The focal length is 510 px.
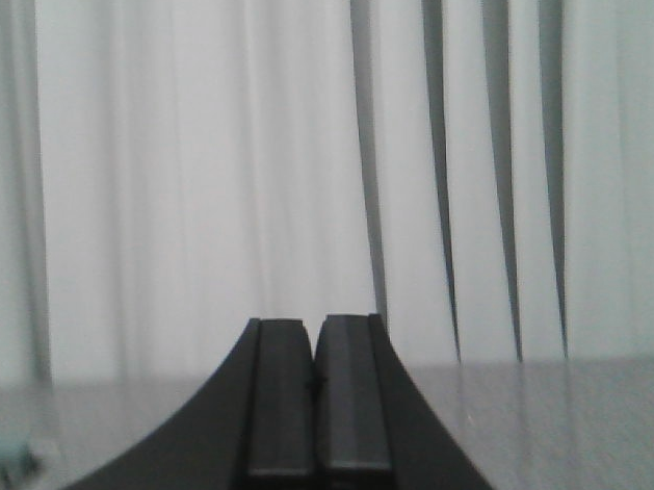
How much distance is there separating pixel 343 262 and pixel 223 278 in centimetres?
17.4

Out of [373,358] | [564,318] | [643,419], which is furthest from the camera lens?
[564,318]

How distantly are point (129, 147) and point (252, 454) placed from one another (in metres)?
0.747

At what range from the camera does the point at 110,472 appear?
0.066 meters

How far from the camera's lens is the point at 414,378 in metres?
0.679

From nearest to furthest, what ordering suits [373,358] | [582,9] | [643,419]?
[373,358]
[643,419]
[582,9]

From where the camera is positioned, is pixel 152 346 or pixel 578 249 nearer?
pixel 578 249

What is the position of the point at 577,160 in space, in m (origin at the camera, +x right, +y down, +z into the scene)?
(0.327, -0.111, 0.681)

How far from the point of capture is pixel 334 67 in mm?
692

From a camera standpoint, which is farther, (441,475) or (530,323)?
(530,323)

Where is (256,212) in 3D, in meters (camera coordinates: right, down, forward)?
(-0.103, -0.047, 0.748)

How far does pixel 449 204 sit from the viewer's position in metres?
0.700

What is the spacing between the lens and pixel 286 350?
3.86 inches

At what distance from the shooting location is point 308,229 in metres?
0.740

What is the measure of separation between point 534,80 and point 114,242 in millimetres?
625

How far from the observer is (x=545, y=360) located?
71.4 cm

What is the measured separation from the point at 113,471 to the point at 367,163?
26.57 inches

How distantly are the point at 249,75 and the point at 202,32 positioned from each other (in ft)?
0.284

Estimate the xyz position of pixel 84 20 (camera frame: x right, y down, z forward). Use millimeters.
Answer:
(-343, -319, 712)

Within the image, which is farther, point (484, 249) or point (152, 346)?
point (152, 346)

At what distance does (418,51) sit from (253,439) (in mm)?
676

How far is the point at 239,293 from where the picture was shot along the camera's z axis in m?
0.738

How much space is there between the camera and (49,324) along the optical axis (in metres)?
0.763
